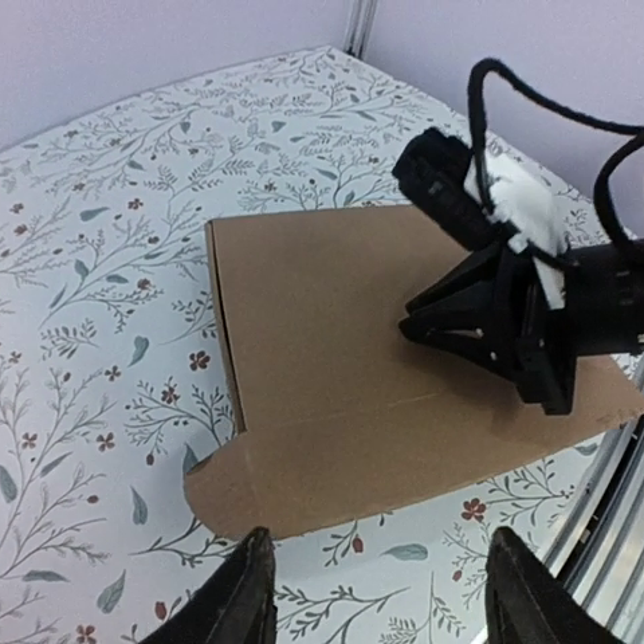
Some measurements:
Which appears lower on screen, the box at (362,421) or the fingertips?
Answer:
The fingertips.
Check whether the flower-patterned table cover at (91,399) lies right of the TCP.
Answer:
No.
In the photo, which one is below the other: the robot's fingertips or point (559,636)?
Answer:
Point (559,636).
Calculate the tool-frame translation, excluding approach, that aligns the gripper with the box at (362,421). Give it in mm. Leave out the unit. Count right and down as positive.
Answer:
[-11, 72]
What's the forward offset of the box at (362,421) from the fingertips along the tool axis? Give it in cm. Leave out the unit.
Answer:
14
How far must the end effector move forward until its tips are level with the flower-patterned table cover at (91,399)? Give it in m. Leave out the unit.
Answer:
0.17
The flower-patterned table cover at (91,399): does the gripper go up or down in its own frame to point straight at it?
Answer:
down
